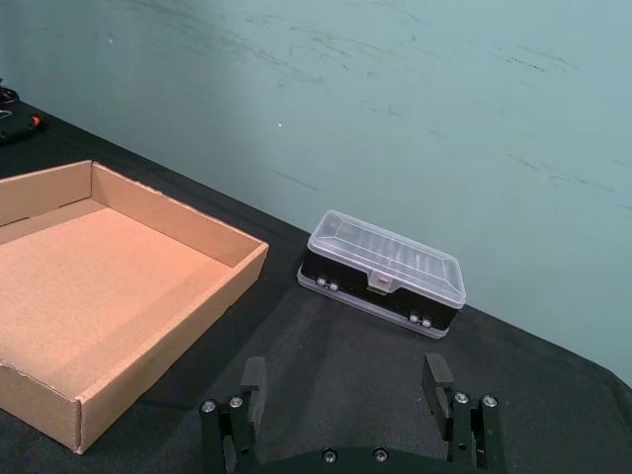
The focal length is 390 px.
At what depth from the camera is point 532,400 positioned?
343 mm

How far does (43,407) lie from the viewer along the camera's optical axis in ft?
0.603

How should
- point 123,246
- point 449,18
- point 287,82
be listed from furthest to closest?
point 287,82
point 449,18
point 123,246

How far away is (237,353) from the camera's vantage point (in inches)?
11.12

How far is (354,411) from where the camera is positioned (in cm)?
27.2

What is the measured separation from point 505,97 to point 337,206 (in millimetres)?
331

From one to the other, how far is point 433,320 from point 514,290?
0.399 m

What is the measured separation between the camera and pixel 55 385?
21.7cm

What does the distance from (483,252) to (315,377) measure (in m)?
0.494

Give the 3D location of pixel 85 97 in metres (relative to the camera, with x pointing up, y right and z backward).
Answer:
(0.313, -0.511, -0.857)

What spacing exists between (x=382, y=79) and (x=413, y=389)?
1.644 feet

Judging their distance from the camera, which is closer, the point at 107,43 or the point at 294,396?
the point at 294,396

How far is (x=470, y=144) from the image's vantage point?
622 mm

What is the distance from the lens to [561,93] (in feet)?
1.823

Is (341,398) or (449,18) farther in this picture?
(449,18)

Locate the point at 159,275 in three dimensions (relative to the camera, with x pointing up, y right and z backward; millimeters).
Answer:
(-31, -131, -325)

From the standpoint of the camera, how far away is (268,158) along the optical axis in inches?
29.75

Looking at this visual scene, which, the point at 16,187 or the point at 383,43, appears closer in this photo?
the point at 16,187

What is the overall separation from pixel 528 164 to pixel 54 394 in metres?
0.649

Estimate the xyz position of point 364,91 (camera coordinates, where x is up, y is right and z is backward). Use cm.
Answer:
(24.5, 8.3, -64.9)

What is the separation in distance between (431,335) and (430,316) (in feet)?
0.071

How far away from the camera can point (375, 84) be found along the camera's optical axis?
639 mm

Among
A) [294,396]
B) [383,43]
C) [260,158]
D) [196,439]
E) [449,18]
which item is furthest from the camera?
[260,158]
